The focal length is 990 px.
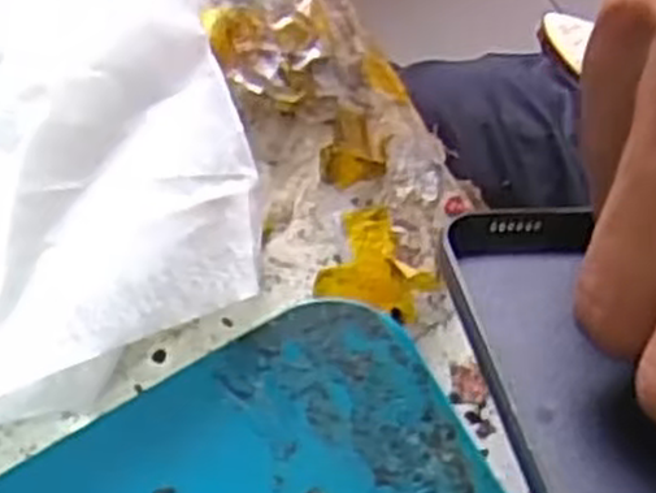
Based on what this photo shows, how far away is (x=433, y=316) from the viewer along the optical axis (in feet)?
0.718

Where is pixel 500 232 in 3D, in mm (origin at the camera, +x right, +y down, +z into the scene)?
(32, -3, 192)

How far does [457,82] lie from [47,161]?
1.181 feet

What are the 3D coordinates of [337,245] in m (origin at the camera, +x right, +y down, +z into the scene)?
(0.002, 0.000, 0.219)

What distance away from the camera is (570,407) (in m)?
0.168

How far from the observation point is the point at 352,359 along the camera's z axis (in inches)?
8.39

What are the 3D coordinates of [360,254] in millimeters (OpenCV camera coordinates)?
(7, 2, 219)

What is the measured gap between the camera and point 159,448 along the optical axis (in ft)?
0.676

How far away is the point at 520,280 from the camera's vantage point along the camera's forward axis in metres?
0.187

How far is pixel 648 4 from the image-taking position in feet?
0.507

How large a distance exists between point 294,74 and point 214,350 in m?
0.064

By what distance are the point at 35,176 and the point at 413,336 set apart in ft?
0.286

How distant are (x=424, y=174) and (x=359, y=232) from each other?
20mm

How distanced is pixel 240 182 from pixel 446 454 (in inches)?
2.77

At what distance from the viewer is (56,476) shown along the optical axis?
203 millimetres

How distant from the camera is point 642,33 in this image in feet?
0.515

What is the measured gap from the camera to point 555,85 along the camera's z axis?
1.741 feet
